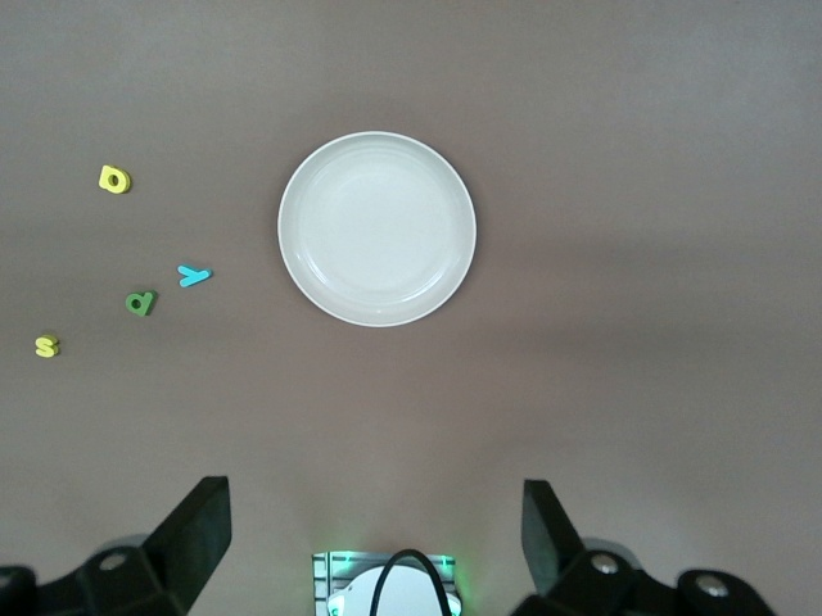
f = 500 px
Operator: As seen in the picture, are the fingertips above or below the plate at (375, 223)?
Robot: Below.
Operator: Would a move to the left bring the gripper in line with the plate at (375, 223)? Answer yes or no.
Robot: Yes.
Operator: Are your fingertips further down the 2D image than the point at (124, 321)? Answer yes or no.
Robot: Yes.
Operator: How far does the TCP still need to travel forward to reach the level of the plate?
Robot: 36.5 centimeters.
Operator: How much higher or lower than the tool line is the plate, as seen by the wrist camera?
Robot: 10.7 centimeters up.
